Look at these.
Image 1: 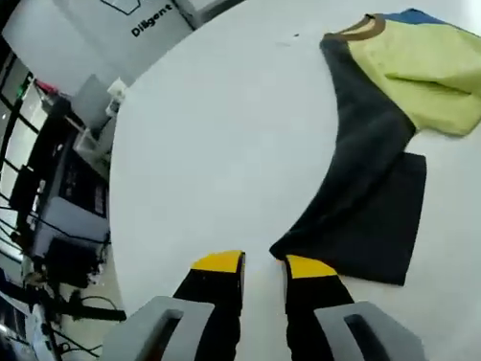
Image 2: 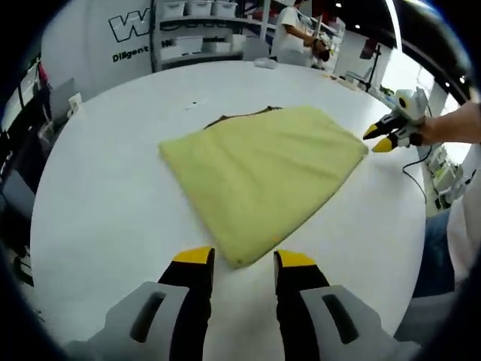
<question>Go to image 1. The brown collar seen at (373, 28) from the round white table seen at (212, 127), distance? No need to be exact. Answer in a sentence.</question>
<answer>The distance is about 322 mm.</answer>
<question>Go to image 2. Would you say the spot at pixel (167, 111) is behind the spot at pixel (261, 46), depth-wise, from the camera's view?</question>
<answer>no</answer>
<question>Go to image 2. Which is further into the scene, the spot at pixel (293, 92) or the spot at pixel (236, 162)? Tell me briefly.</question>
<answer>The spot at pixel (293, 92), by depth.</answer>
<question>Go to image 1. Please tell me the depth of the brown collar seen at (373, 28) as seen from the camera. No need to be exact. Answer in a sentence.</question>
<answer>The depth is 215 mm.</answer>
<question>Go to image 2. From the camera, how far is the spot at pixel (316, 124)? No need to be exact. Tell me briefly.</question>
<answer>Maybe 314 mm.</answer>
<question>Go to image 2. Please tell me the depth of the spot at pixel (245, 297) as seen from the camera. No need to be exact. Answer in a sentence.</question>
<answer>It's about 112 mm away.</answer>
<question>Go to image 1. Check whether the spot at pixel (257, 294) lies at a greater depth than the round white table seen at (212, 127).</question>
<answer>no</answer>
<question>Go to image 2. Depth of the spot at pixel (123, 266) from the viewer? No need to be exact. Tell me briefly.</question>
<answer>109 mm.</answer>
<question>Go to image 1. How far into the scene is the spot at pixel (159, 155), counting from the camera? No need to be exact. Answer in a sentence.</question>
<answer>That's 319 mm.</answer>
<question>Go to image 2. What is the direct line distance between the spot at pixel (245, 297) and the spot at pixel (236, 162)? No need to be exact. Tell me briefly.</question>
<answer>~160 mm</answer>
